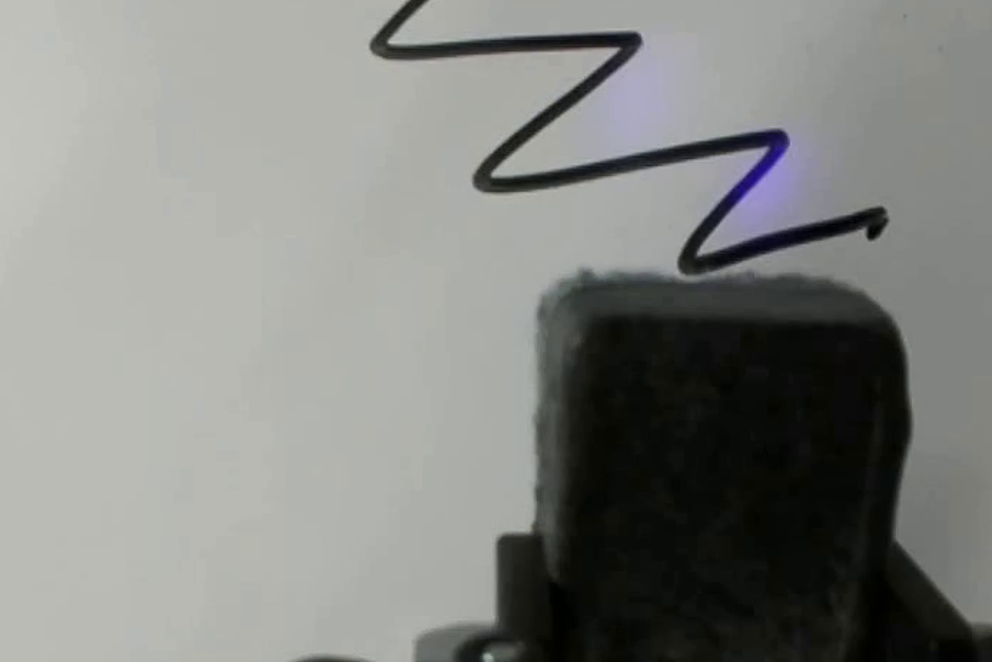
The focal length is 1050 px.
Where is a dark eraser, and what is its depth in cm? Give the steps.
Position in the image: (727, 434)
Edge pixels: (543, 549), (884, 555)
Span in pixels = √((884 - 543)² + (555 - 549)²) = 341 px
True span ≈ 4.8 cm
Depth = focal length × true span / span in pixels = 1050 × 4.8 / 341 = 14.8 cm
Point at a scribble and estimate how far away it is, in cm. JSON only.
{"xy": [634, 159], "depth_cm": 23.6}
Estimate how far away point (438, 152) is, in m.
0.238
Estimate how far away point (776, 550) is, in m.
0.146
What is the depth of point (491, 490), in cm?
23.4
